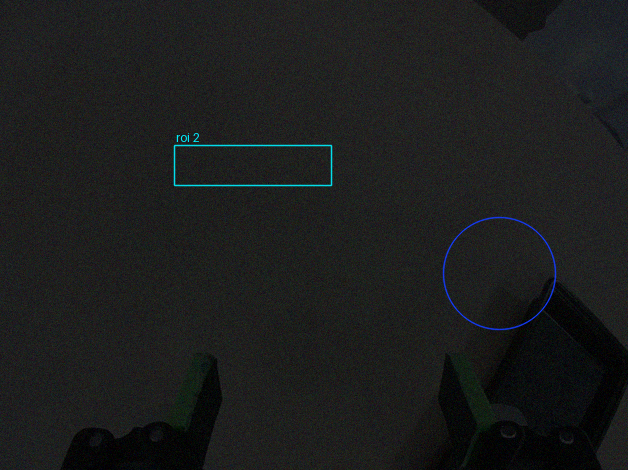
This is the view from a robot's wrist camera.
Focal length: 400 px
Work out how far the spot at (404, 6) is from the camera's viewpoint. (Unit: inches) That's 11.9 inches.
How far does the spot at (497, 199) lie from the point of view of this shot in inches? The camera is 11.1 inches from the spot at (497, 199).
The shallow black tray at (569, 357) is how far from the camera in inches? It's 10.2 inches away.
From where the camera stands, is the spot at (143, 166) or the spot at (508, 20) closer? It looks like the spot at (143, 166) is nearer.
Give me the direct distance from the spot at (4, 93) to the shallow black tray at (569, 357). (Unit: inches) About 19.7 inches, straight-line.
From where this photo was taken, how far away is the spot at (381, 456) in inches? About 9.3 inches from the camera.
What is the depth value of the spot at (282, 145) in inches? I'd say 10.4 inches.
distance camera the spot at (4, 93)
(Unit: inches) Roughly 9.4 inches.
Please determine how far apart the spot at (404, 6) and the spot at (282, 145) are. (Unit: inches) Around 6.9 inches.
